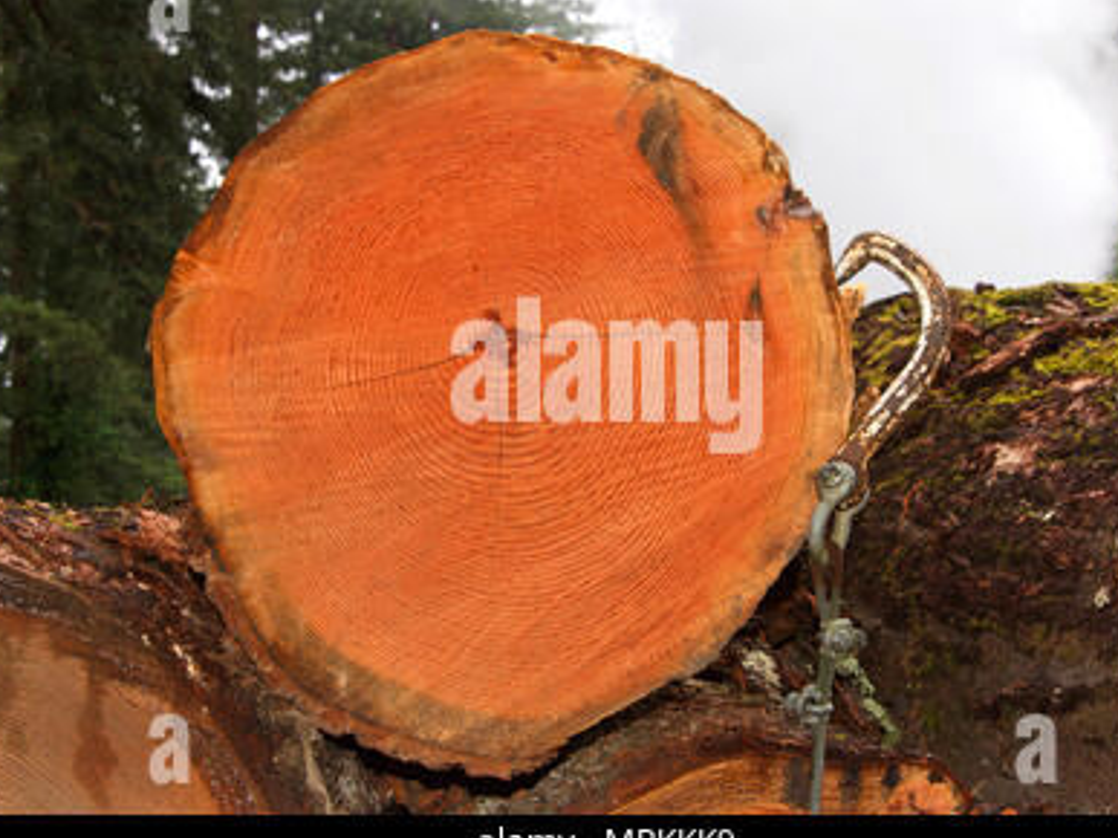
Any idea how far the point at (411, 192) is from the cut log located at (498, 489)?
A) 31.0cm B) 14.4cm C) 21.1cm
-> A
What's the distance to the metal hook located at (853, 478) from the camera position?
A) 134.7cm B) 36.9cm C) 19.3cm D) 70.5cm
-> A
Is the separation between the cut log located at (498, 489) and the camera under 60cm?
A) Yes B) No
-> B
